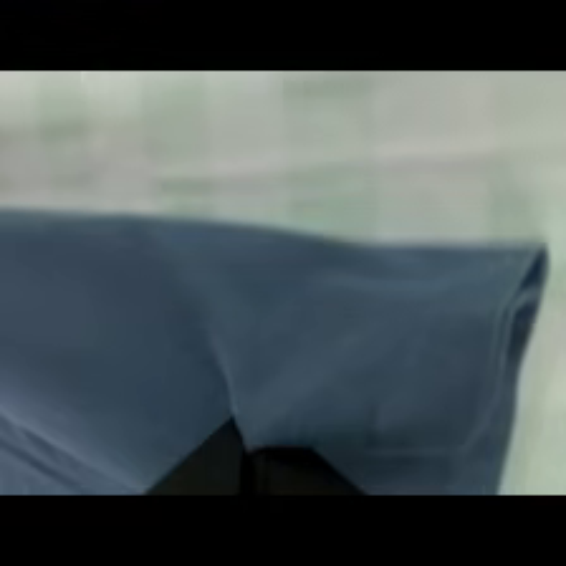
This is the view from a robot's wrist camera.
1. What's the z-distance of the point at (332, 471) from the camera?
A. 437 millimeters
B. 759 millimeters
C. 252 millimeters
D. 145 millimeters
D
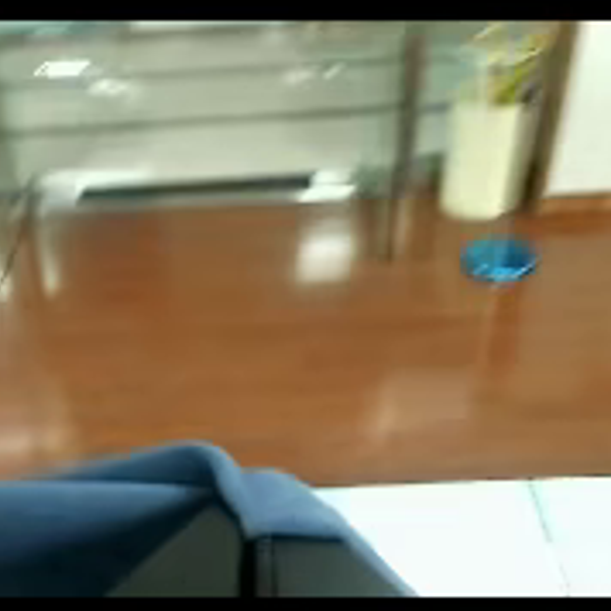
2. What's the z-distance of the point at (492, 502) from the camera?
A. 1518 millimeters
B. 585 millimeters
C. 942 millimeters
C
